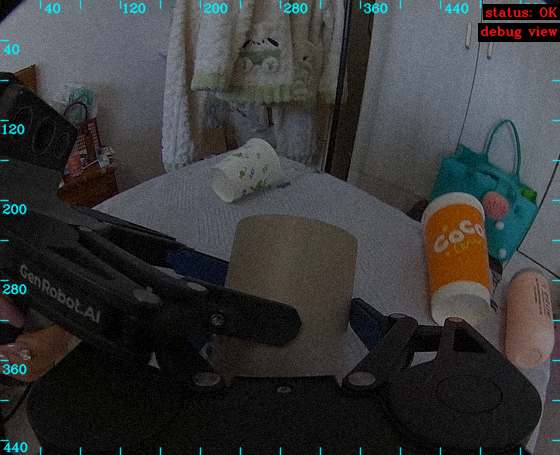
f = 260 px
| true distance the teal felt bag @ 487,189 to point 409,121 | 35.7 centimeters |
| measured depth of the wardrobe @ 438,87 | 61.9 centimeters |
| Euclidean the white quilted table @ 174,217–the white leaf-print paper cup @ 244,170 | 10.8 centimeters |
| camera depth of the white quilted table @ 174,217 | 31.6 centimeters |
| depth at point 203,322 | 7.8 centimeters |
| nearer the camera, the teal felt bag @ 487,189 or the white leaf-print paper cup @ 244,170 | The white leaf-print paper cup |
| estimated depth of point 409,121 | 73.5 centimeters |
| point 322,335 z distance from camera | 10.7 centimeters |
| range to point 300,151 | 105.3 centimeters |
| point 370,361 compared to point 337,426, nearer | Point 337,426 |
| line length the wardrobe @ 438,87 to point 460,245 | 69.2 centimeters |
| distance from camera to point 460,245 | 20.8 centimeters |
